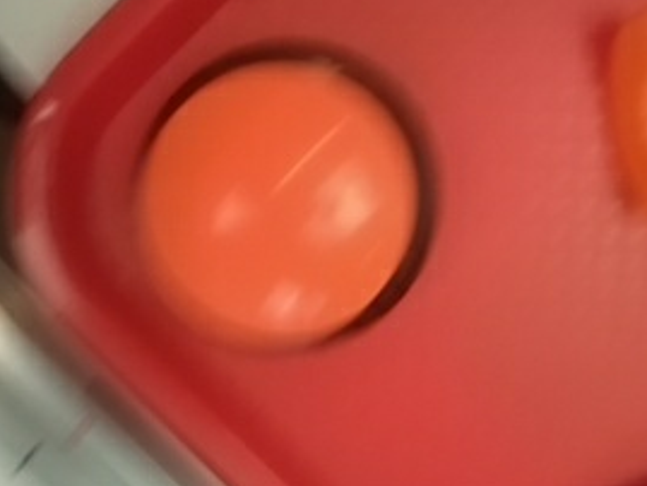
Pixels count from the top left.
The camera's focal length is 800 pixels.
Query: How far is point <82, 42> from me, looking through this camera?
1. 11.9 cm 2. 6.2 cm 3. 3.2 cm 4. 22.9 cm
Result: 4.
Query: How far from the camera would you say point <210, 18> is?
1. 11.8 cm 2. 16.7 cm 3. 33.3 cm 4. 23.6 cm
Result: 4.
Query: Tell me the distance from the viewpoint to point <193, 301>.
1. 21.8 cm 2. 13.7 cm
Result: 1.
Query: What is the true 3D distance from point <193, 301> to point <111, 330>?
1. 2.6 cm 2. 5.5 cm 3. 7.9 cm 4. 3.8 cm
Result: 4.
Query: What depth would a depth sensor at the camera report for point <628, 301>?
1. 48.4 cm 2. 208.9 cm 3. 100.6 cm 4. 23.3 cm
Result: 4.
